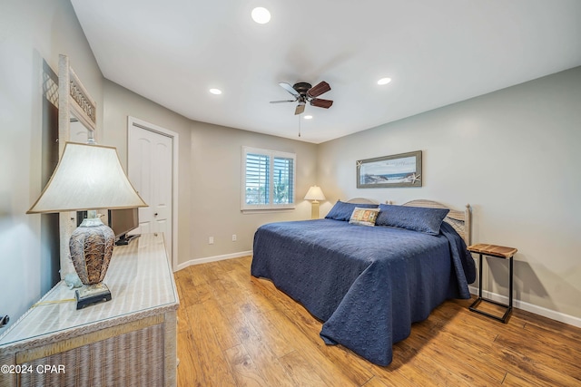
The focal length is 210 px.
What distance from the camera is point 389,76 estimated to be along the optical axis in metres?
2.16

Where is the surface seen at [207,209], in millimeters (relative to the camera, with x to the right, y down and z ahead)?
(-1435, 282, 3633)

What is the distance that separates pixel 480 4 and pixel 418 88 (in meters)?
1.11

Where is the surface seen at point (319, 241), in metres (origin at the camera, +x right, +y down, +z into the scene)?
(0.30, 0.50, 2.19)

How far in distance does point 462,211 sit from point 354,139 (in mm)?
2180

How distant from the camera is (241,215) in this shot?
158 inches

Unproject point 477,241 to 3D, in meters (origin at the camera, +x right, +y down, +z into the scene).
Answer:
(2.27, 0.59, 2.56)

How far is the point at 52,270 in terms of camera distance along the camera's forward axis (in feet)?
3.57

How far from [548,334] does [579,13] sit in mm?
2500

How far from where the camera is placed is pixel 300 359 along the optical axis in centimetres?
155

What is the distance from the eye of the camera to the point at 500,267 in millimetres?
2395

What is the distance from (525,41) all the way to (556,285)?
7.46ft

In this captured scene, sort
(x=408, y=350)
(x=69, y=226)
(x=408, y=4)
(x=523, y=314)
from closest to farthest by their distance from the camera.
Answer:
(x=69, y=226) → (x=408, y=4) → (x=408, y=350) → (x=523, y=314)

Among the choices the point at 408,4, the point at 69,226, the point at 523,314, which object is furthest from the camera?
the point at 523,314

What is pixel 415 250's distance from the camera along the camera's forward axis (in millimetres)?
1900

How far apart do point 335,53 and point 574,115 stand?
236cm

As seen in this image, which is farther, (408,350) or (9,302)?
(408,350)

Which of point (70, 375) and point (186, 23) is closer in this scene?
point (70, 375)

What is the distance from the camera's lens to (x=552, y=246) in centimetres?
210

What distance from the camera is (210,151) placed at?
144 inches

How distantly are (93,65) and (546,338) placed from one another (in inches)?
181

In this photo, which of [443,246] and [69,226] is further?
[443,246]

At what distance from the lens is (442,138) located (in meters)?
2.91
